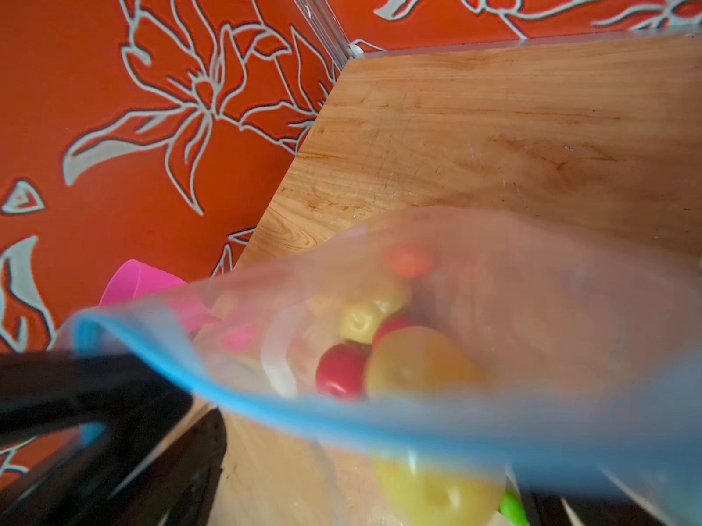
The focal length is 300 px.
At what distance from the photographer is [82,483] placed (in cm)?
6.6

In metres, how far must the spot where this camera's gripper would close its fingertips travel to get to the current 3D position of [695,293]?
0.281

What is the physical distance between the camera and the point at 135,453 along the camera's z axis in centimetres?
7.2

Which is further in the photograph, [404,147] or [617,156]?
[404,147]

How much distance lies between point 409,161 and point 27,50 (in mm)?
458

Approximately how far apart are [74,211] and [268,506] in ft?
1.425

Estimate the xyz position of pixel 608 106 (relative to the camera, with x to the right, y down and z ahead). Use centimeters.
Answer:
(26.5, -15.1, 28.2)

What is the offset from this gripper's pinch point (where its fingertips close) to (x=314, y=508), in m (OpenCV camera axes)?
(-0.042, 0.194, 0.225)

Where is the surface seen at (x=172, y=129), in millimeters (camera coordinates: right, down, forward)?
(-272, -193, 463)

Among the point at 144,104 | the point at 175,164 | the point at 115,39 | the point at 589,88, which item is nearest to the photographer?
the point at 589,88

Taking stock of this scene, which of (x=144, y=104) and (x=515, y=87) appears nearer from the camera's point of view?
(x=515, y=87)

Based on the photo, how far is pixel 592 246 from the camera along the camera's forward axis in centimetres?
25.3

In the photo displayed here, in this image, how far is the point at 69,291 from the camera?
446 millimetres

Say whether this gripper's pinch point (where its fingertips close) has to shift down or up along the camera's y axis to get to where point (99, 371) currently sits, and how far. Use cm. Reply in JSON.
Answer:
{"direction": "up", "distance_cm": 2.6}

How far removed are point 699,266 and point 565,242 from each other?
0.088m

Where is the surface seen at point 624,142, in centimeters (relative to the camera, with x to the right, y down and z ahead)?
(26.3, -10.9, 26.4)

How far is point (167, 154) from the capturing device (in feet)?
1.540

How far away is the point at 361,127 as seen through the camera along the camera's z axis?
0.482m

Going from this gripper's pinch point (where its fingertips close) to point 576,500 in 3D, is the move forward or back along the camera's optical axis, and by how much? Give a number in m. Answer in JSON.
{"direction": "back", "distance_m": 0.031}

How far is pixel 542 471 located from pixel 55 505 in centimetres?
11.0

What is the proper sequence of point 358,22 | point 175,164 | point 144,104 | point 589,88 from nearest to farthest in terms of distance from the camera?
1. point 589,88
2. point 144,104
3. point 175,164
4. point 358,22

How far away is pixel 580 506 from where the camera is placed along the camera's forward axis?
0.063 m

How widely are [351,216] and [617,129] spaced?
312 millimetres

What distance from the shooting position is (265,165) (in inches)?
23.03

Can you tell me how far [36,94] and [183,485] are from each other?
49.5 cm

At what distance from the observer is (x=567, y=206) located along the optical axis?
0.902 feet

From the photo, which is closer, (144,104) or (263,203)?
(144,104)
